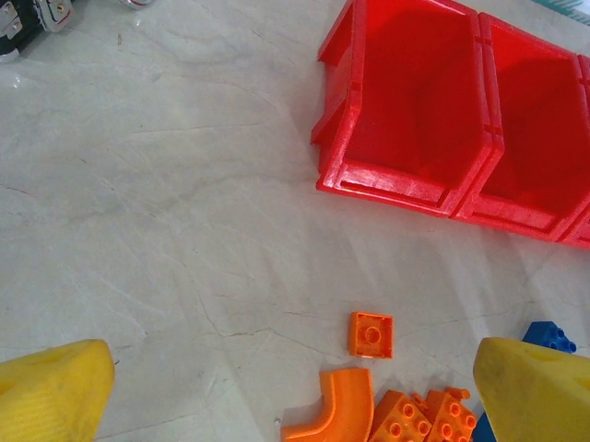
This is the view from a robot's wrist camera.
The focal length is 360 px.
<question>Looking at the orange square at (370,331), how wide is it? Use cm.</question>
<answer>3.4 cm</answer>
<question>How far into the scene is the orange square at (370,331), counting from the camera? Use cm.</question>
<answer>27.3 cm</answer>
